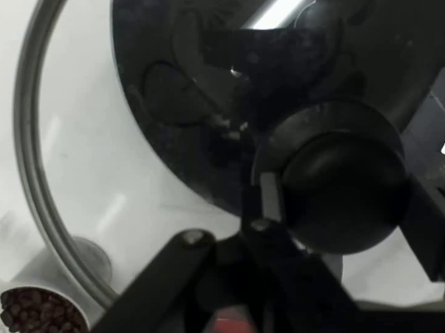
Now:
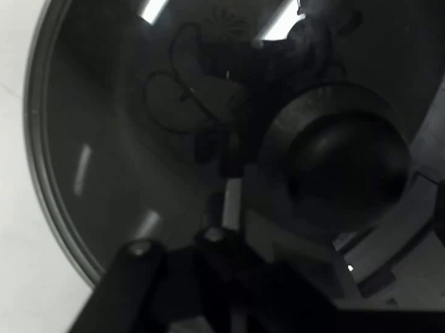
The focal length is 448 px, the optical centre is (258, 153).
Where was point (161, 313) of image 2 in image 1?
on the gripper
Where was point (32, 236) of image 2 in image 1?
[86, 124]
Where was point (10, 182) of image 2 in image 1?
[75, 74]
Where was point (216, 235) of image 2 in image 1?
on the gripper
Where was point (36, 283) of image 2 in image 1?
[84, 165]
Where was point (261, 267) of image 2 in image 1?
on the gripper
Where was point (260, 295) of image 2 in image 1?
on the gripper
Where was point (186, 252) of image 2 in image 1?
on the gripper
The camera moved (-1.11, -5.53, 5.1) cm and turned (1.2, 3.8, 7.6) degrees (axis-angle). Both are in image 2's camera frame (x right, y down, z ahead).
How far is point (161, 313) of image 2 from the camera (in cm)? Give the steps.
In image 1: it moves with the camera, so can't triangulate
Depth by eye ≈ 11.1 cm
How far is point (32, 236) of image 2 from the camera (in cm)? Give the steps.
In image 1: (86, 124)
Lens distortion: small
Corrected for the turn = (86, 124) rotated by (-1.2, -3.8, -7.6) degrees = (49, 158)
Parallax in y = 158 - 236 = -78 px
Pixels from centre = 158 - 153 = 5 px
Depth = (focal length · move down - pixels from centre · move ahead) / parallax = (448 · (-5.53) - 5 · 5.1) / (-78) = (-2477.44 - 25.5) / (-78) = -2502.94 / (-78) = 32.1 cm
